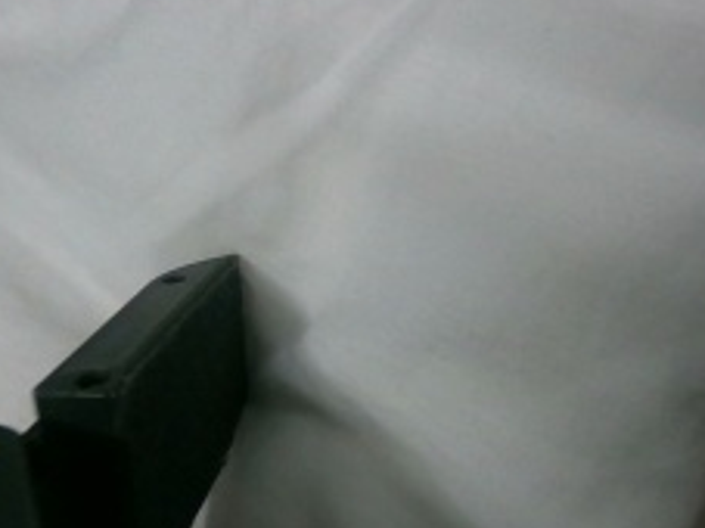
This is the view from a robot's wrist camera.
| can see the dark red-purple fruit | False. |
| depth reading for the surface at column 632, row 187 | 7 centimeters. |
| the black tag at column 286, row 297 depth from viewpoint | Can't see any black tag. |
| depth of the cloth at column 507, row 181 | 8 centimeters. |
